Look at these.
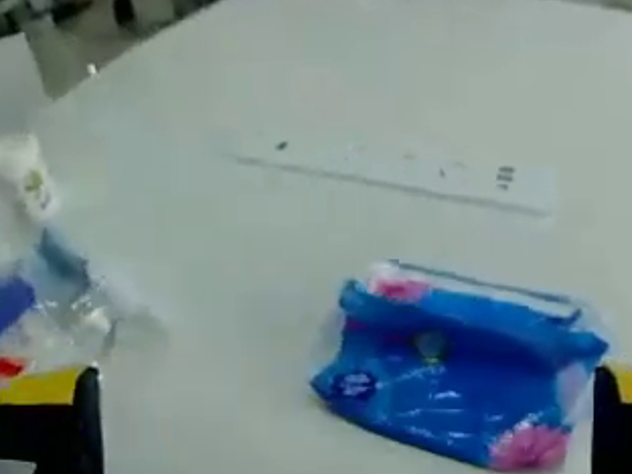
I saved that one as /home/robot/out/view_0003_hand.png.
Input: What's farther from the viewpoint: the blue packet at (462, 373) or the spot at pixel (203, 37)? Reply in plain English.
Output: The spot at pixel (203, 37).
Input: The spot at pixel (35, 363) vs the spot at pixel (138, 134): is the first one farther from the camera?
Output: No
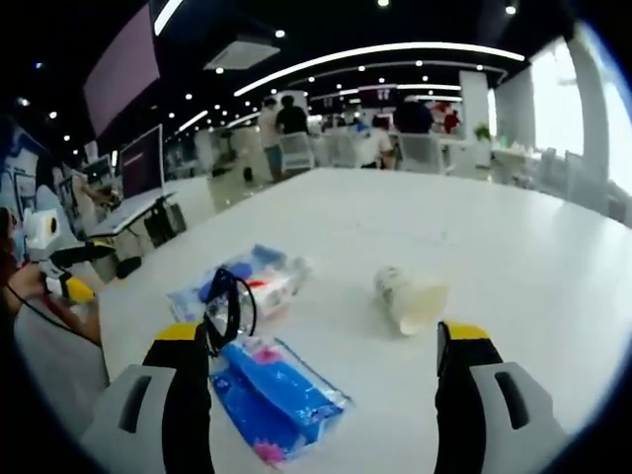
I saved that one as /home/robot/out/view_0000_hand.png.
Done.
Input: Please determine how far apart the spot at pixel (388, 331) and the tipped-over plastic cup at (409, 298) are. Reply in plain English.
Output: I'd say 5.7 cm.
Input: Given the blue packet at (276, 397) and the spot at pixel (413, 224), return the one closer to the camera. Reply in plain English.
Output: The blue packet at (276, 397), I think.
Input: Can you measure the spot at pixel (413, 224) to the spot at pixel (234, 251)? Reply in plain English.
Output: roughly 40.3 cm
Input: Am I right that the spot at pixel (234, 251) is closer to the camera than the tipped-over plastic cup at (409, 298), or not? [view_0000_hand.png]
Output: No
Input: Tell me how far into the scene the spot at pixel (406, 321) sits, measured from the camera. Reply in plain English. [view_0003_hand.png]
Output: Close to 19.8 cm.
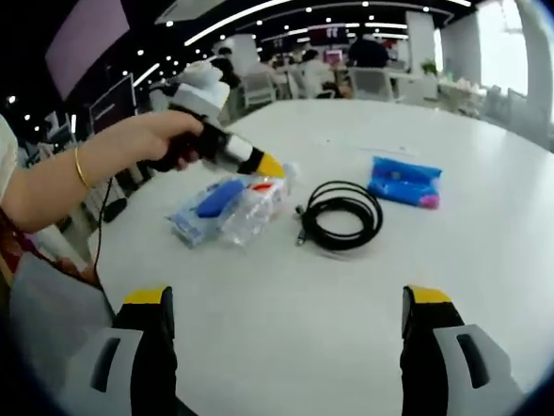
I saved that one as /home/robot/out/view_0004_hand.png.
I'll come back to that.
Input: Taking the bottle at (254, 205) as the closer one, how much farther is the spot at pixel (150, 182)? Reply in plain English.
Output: Around 28.2 cm, I think.
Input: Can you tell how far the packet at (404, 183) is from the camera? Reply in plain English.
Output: Estimated at 28.1 cm.
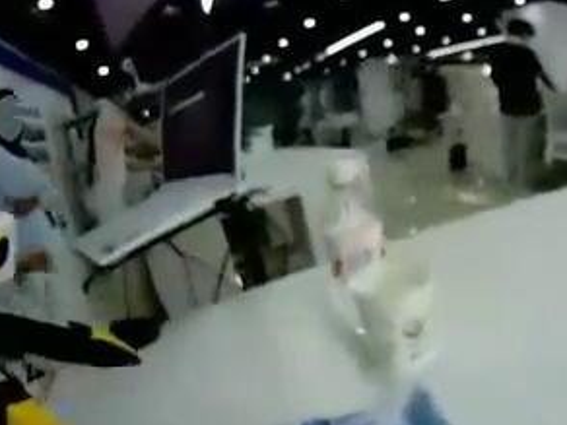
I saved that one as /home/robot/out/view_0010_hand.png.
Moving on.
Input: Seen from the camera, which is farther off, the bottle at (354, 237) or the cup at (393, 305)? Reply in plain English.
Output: The bottle, it's more distant.
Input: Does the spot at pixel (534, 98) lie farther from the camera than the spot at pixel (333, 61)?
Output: No
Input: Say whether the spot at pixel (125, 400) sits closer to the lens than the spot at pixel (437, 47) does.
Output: Yes
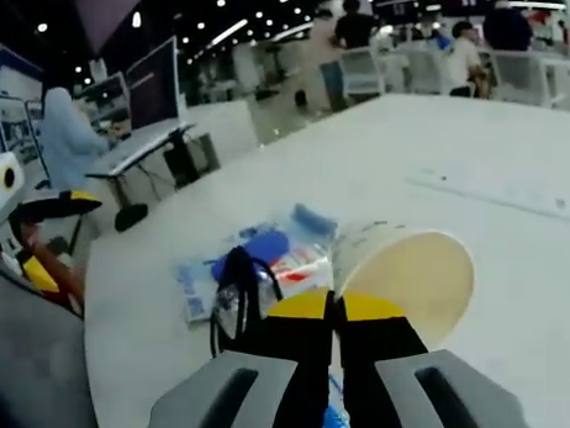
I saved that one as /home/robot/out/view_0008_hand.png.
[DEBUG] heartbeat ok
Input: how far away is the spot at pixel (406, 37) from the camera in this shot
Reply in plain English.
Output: Roughly 241.0 cm.
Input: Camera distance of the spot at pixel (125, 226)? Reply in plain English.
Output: The camera is 52.2 cm from the spot at pixel (125, 226).
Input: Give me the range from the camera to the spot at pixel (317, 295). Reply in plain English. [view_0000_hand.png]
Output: I'd say 29.2 cm.
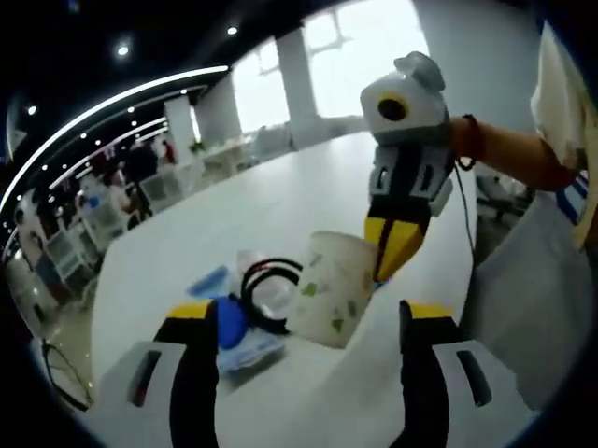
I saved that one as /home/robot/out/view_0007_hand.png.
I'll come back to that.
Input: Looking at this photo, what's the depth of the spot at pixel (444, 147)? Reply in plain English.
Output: Approximately 13.4 cm.
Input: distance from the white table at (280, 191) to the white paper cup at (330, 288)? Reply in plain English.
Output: About 61.6 cm.
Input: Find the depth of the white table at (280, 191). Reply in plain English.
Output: Roughly 71.6 cm.
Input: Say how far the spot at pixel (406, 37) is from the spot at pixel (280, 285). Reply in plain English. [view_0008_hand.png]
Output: Close to 342.5 cm.
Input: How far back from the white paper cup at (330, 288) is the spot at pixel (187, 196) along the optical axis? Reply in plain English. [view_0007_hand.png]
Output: 166.7 cm more distance.
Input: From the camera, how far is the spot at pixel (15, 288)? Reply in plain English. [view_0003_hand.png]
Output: About 28.7 cm.
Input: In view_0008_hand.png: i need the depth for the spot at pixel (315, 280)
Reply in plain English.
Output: Estimated at 22.0 cm.
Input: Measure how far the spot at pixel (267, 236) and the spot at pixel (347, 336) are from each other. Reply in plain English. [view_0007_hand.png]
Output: About 37.2 cm, straight-line.
